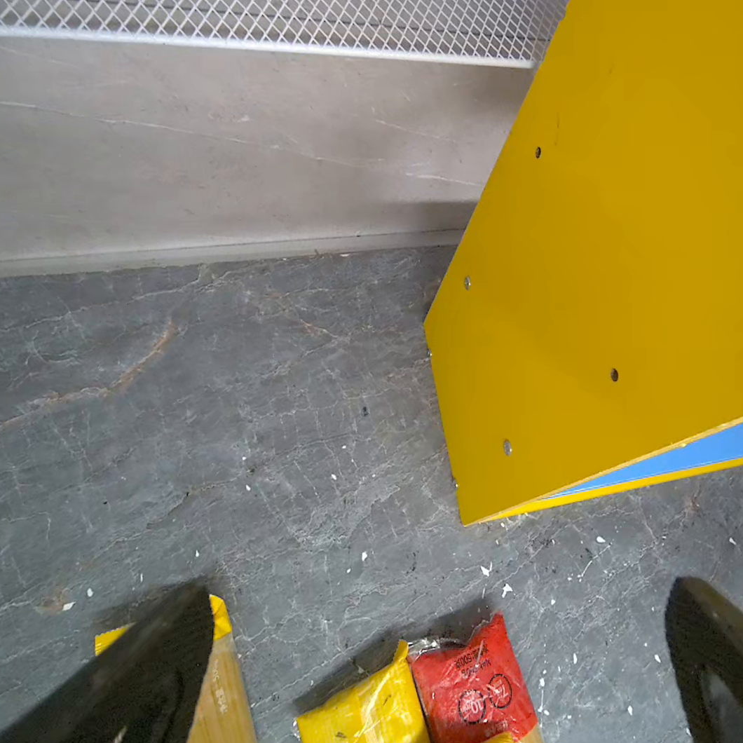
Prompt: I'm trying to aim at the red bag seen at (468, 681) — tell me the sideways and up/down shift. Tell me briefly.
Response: 2.3 centimetres right and 29.4 centimetres down.

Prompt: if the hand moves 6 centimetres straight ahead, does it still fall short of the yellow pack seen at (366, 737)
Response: yes

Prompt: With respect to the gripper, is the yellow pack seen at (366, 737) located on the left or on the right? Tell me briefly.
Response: Left for the yellow pack seen at (366, 737).

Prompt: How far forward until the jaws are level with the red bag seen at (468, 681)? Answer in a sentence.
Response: That'd be 15.4 centimetres.

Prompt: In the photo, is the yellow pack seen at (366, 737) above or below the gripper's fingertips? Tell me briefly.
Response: In the photo, the yellow pack seen at (366, 737) is below the gripper's fingertips.

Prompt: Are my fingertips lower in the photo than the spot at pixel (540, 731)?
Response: No.

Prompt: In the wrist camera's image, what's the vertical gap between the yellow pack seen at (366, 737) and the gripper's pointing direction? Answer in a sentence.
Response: The yellow pack seen at (366, 737) is 29.8 centimetres down.

